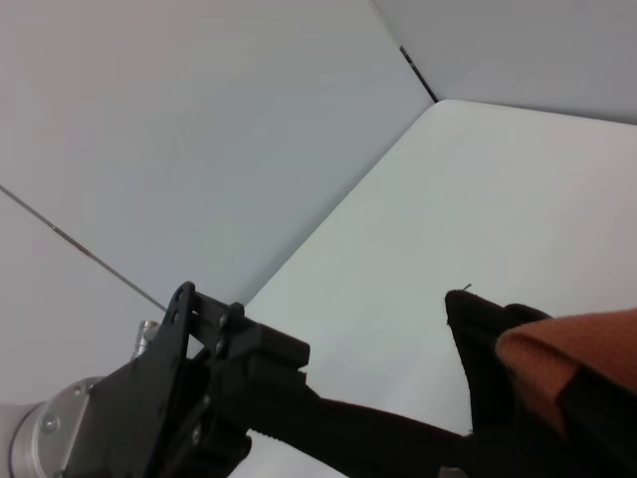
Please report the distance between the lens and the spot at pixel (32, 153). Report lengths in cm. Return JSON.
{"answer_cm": 57.5}

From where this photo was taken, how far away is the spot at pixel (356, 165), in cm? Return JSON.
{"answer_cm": 72.8}

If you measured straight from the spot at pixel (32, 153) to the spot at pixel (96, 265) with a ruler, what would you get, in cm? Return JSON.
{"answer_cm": 12.8}

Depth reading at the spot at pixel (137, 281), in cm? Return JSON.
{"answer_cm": 65.8}

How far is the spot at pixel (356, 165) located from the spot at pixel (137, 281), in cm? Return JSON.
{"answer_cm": 28.5}

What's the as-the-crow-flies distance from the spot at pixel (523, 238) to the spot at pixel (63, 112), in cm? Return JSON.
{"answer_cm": 43.5}

